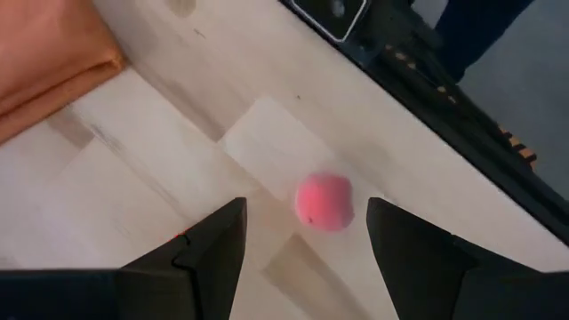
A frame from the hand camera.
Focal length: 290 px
* **camera-to-spot at pixel x=484, y=95 distance:** 17.9 centimetres.
* **the spot at pixel x=31, y=100 z-depth:** 16.7 centimetres.
* **the spot at pixel x=431, y=61 depth (from camera):** 15.6 centimetres.
* **range to the spot at pixel x=413, y=260:** 7.5 centimetres.
* **camera range to the spot at pixel x=448, y=145:** 17.8 centimetres.
* **the spot at pixel x=484, y=95 to the spot at pixel x=448, y=145 dist:** 3.9 centimetres.
* **depth at the spot at pixel x=520, y=134:** 17.9 centimetres.
